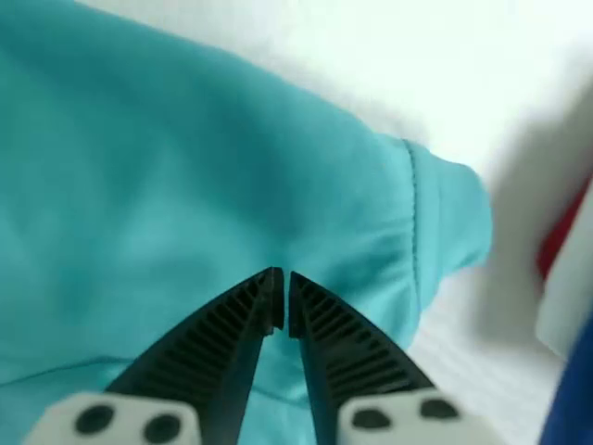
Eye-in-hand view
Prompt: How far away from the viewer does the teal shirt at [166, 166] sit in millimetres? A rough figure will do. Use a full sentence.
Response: Measured from the camera, the teal shirt at [166, 166] is 145 mm away.

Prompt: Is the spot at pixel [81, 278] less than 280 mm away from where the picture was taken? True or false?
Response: true

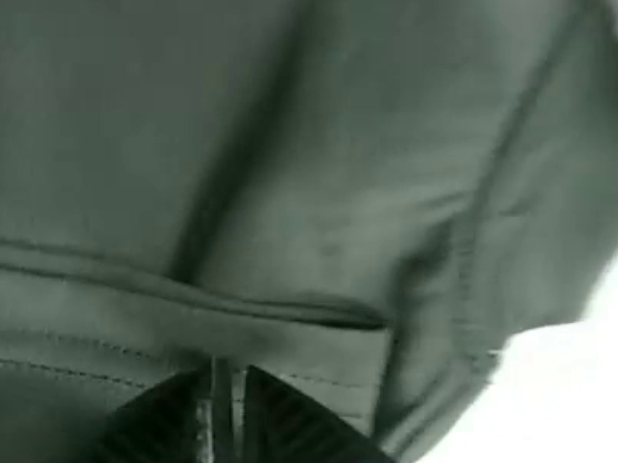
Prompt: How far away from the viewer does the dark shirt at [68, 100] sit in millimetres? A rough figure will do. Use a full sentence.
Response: Measured from the camera, the dark shirt at [68, 100] is 123 mm away.

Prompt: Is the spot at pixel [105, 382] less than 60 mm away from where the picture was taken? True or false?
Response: false

